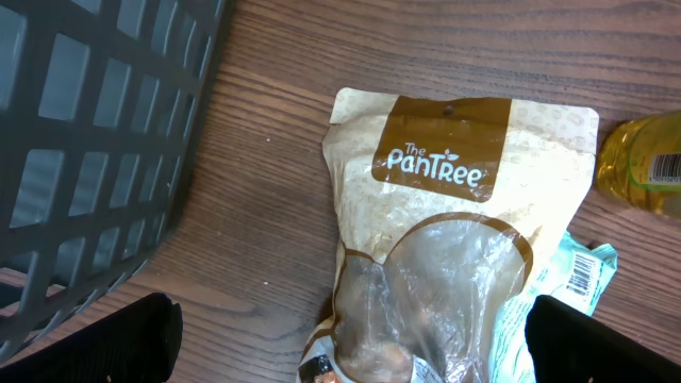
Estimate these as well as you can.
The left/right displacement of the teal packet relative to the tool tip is 6 inches right.
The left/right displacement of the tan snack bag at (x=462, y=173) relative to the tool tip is 3 inches right.
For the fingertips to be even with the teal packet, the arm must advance 4 inches.
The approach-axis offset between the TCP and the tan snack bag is 4 inches.
